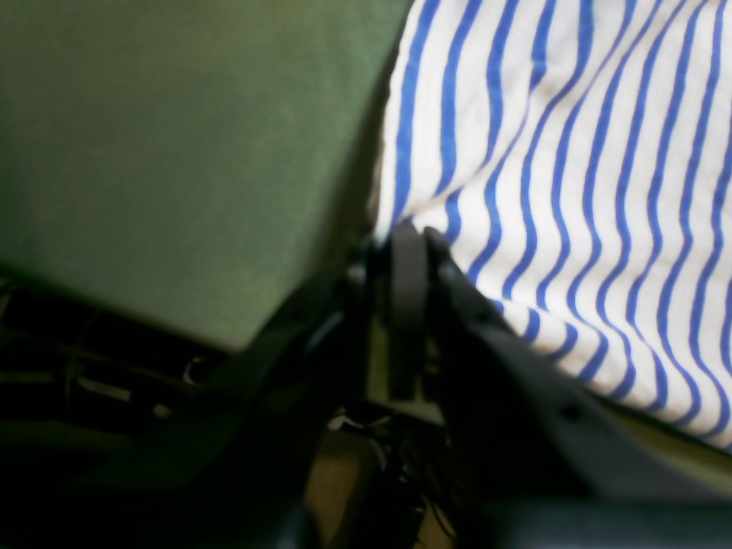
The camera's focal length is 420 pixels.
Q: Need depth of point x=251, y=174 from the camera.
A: 0.16 m
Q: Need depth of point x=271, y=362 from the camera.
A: 0.07 m
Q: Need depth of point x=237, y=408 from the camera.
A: 0.06 m
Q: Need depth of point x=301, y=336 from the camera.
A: 0.08 m
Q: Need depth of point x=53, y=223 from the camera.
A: 0.15 m
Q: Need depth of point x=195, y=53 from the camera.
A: 0.16 m
